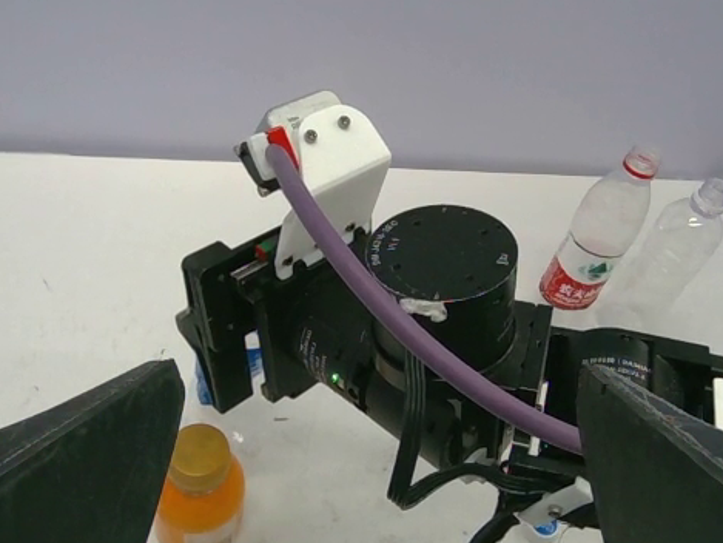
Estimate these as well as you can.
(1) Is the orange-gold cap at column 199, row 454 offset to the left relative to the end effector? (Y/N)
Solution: Y.
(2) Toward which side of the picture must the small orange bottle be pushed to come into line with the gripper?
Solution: right
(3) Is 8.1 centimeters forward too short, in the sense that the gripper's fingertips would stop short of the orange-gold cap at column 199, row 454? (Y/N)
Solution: Y.
